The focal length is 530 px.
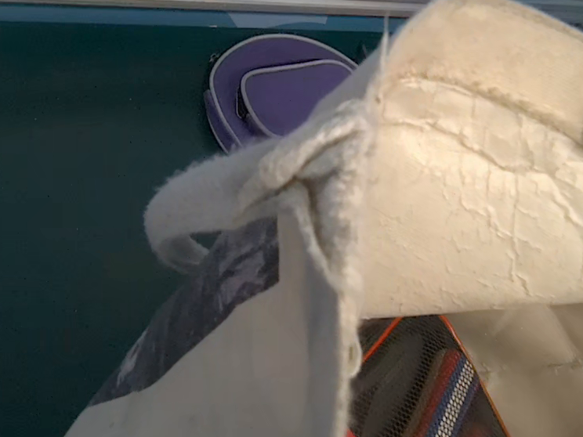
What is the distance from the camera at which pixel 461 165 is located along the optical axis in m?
0.169

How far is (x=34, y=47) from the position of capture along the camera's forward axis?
1.423 feet

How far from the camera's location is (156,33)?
48.4cm

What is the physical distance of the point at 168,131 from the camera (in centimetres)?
44.4

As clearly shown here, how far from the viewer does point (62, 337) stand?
0.350 m

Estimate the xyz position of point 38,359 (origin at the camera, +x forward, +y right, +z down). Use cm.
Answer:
(33.9, -15.4, 7.9)

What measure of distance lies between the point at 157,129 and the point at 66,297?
147 millimetres

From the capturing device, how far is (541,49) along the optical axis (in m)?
0.141

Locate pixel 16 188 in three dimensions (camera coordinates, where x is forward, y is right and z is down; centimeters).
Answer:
(38.2, -19.3, -2.1)

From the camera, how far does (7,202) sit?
37.6 cm

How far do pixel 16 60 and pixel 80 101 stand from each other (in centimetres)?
5.8

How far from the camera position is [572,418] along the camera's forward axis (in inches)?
11.77

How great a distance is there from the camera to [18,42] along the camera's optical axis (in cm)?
43.1

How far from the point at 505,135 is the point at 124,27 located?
408mm

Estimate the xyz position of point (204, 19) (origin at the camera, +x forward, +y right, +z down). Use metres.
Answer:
(0.514, -0.085, -0.185)

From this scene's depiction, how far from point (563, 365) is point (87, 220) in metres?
0.324

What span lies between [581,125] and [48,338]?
0.323 m

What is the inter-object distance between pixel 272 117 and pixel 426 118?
0.318m
